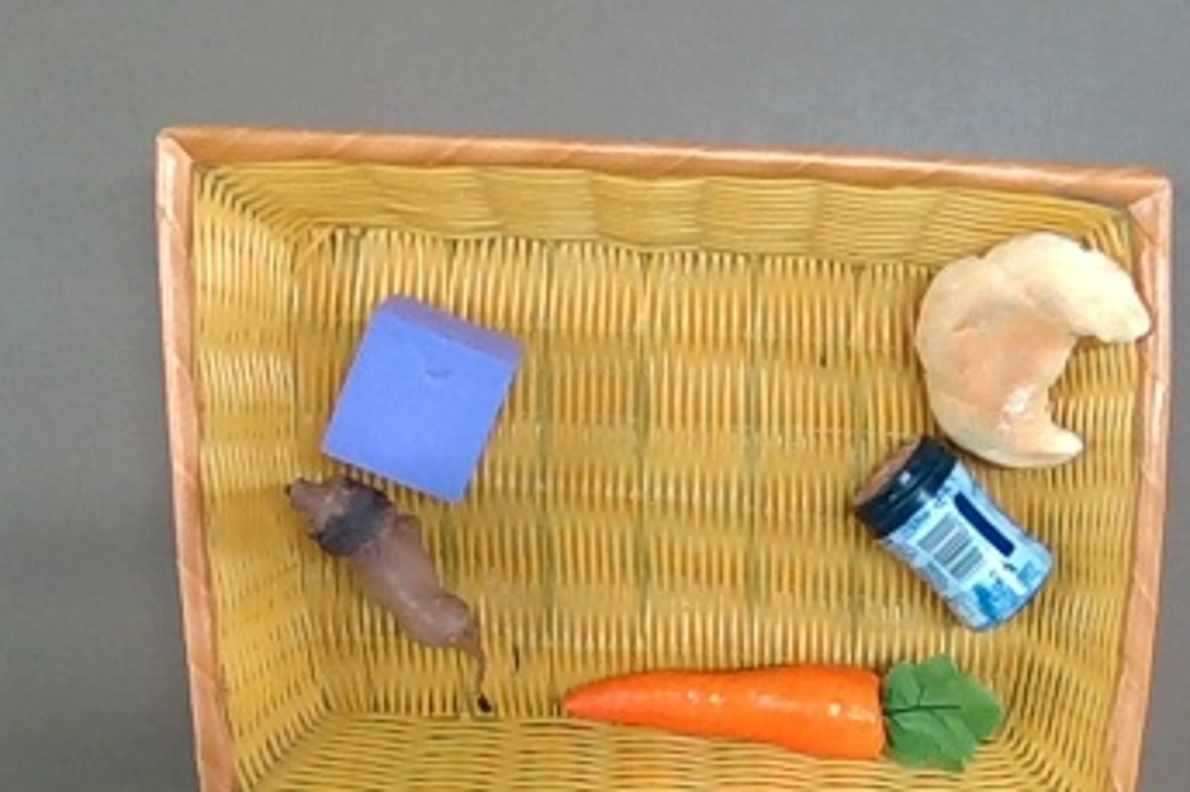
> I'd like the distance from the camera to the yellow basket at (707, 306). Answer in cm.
57.6
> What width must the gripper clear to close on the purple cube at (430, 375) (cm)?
6.0
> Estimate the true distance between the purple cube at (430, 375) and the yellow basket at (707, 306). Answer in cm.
12.7
